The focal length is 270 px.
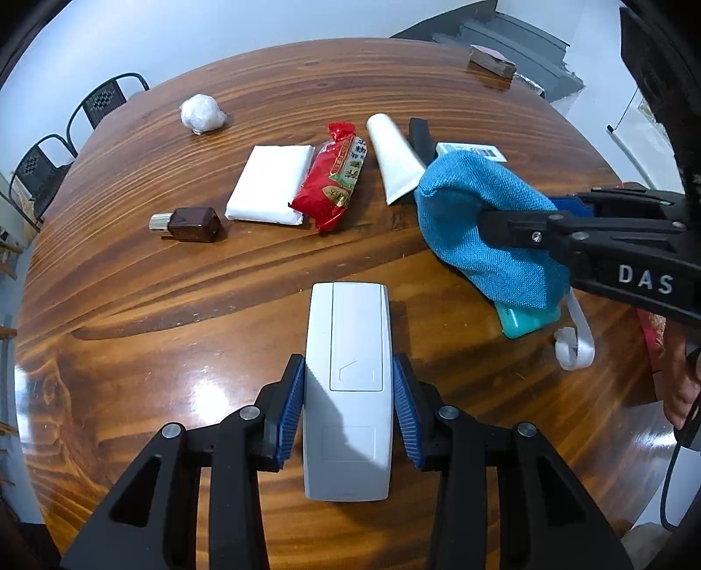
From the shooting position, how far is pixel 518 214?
103mm

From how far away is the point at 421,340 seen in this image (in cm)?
14.9

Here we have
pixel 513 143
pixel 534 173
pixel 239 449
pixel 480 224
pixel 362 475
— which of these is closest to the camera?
pixel 239 449

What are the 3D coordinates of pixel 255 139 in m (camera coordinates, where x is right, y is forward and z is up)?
(-0.090, 0.226, 0.153)

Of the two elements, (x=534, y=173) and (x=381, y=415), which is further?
(x=534, y=173)

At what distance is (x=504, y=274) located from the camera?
0.423ft

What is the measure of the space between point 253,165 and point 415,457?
0.683 ft

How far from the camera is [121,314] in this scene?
15.2 centimetres

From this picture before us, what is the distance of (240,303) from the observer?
0.516ft

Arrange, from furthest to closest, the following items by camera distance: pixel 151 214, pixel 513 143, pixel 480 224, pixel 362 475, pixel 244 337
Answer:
pixel 513 143
pixel 151 214
pixel 244 337
pixel 480 224
pixel 362 475

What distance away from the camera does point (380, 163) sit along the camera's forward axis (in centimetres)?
19.1

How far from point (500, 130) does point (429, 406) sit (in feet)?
1.10

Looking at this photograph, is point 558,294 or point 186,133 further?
point 186,133

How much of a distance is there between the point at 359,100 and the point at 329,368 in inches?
11.77

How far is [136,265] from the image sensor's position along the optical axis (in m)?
0.17

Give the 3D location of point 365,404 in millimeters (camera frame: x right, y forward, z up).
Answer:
(8, 106, -47)

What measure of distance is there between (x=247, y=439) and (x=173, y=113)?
44.1cm

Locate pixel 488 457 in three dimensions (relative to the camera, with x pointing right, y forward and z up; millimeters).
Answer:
(44, 62, -50)

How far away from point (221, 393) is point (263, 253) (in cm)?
9.3

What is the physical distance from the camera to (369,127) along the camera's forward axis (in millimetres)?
213

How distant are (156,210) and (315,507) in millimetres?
259

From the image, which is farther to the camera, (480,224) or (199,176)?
(199,176)

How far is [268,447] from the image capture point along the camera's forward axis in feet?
0.22
